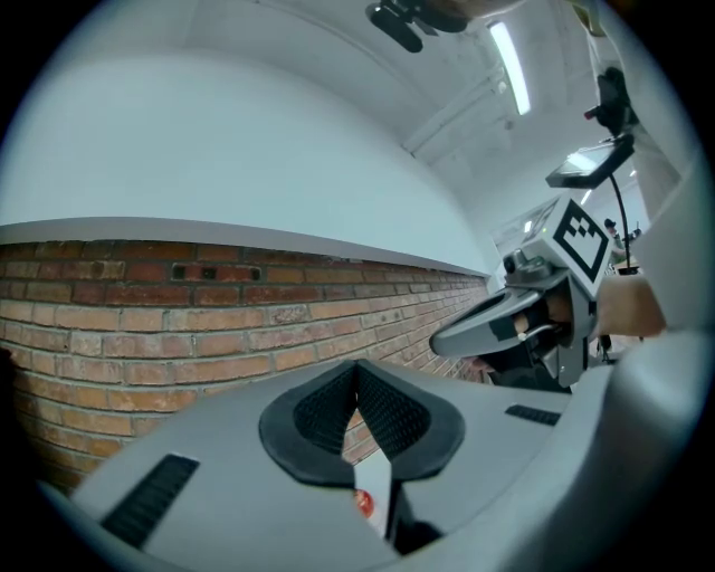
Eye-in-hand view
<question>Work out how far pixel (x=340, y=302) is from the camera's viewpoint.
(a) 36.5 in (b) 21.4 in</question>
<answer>b</answer>
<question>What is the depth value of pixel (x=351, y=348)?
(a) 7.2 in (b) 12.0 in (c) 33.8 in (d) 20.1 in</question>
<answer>d</answer>
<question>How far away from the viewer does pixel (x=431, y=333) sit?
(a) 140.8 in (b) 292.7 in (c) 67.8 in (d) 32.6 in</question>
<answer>d</answer>
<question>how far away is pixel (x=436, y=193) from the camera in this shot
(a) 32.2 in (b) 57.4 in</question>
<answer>b</answer>
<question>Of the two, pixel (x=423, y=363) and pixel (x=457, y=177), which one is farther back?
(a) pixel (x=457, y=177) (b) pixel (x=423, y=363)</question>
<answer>a</answer>
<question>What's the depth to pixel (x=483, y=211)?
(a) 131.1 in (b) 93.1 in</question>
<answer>b</answer>
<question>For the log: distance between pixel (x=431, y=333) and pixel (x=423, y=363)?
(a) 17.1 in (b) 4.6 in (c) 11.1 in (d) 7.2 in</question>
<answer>d</answer>
